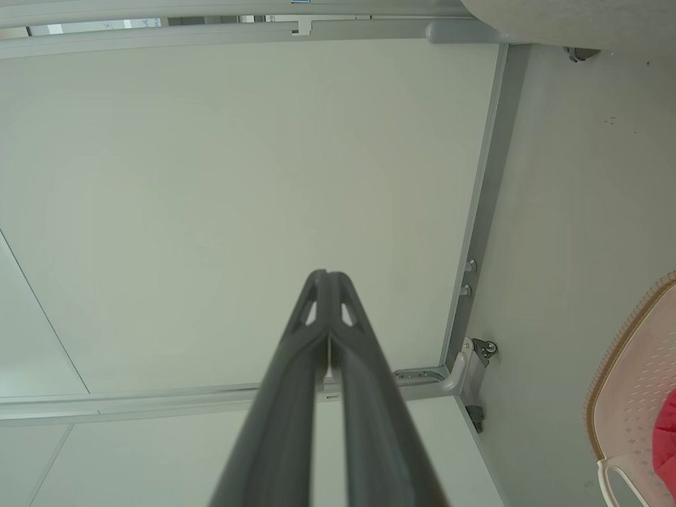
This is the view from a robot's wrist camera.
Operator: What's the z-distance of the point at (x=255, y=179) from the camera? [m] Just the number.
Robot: 0.794
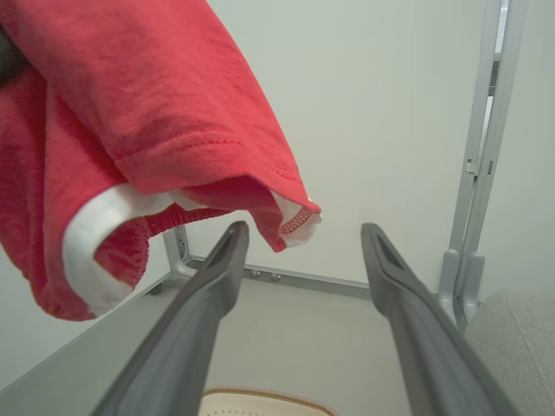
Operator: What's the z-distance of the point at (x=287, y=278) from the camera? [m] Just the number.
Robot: 1.075
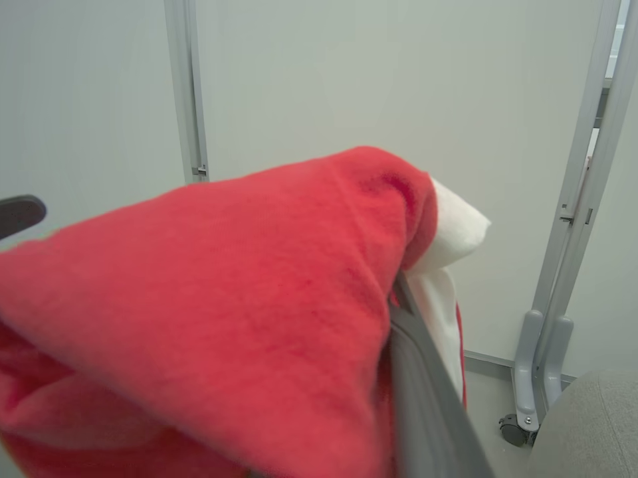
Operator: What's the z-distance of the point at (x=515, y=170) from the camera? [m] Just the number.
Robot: 0.671
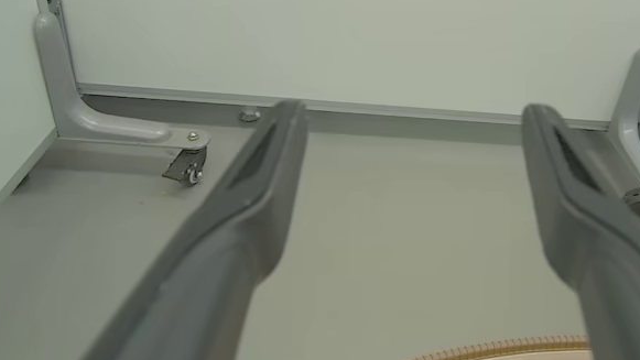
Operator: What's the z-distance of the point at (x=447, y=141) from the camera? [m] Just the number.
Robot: 0.990
